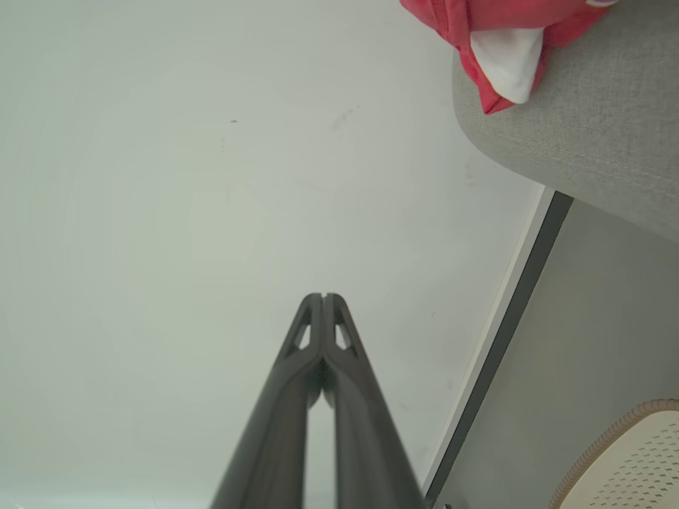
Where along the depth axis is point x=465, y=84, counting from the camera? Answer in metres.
0.355 m
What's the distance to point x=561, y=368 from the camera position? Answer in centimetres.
62.0 cm
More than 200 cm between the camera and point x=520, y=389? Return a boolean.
false
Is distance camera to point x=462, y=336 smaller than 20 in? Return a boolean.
false
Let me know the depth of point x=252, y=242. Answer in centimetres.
60.9 cm
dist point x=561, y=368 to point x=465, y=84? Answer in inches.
21.3 in
